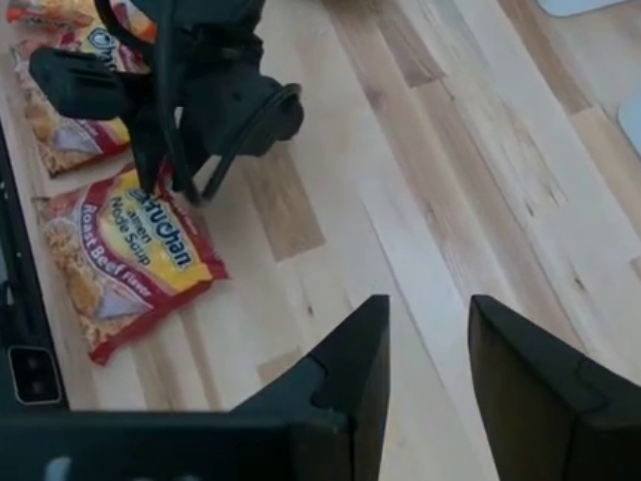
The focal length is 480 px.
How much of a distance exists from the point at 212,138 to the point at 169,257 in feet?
0.360

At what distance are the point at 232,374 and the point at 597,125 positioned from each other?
1.329 ft

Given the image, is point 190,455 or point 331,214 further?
point 331,214

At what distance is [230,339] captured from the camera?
0.399 meters

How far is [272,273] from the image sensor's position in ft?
1.356

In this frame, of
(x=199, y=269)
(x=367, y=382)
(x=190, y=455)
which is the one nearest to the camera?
(x=190, y=455)

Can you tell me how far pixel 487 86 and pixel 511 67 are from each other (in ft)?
0.117

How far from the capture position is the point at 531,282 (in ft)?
1.298

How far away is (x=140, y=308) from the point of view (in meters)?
0.380

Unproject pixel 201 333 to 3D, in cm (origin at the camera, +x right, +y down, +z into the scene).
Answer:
(-9.4, 7.4, 40.2)

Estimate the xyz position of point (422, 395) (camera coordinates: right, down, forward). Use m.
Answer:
(0.082, 0.124, 0.377)

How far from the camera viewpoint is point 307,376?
2.69 inches

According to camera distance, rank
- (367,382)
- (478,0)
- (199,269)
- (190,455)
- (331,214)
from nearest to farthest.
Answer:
(190,455) < (367,382) < (199,269) < (331,214) < (478,0)

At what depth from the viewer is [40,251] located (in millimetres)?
433

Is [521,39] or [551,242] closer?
[551,242]

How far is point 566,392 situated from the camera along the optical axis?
0.193 feet

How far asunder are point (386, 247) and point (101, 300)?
0.223m

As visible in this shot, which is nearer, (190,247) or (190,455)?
(190,455)

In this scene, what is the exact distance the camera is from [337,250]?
1.363 feet

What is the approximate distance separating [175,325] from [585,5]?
49.7cm

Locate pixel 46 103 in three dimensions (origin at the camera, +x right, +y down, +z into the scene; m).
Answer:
(-0.227, -0.115, 0.432)

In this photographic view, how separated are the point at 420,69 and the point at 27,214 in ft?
1.237

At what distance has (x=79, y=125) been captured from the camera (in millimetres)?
427
